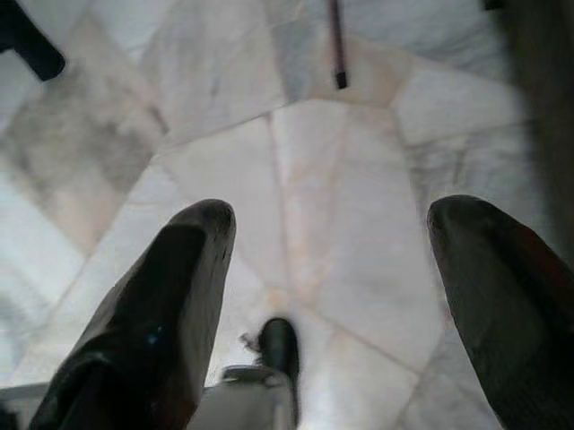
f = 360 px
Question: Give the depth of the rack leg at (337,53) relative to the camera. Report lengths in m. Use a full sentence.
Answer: The range from the camera to the rack leg at (337,53) is 0.650 m.

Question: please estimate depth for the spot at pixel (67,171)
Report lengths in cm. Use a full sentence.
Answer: The distance from the camera to the spot at pixel (67,171) is 74.3 cm.

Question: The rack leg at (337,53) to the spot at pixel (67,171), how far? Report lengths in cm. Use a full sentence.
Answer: The distance separating the rack leg at (337,53) and the spot at pixel (67,171) is roughly 58.7 cm.

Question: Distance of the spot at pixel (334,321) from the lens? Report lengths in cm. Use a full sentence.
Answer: From the lens, the spot at pixel (334,321) is about 64.7 cm away.

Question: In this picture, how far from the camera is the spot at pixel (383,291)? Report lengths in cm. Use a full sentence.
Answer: In camera coordinates, the spot at pixel (383,291) has a depth of 64.9 cm.

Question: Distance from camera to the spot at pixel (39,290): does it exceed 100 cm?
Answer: No.

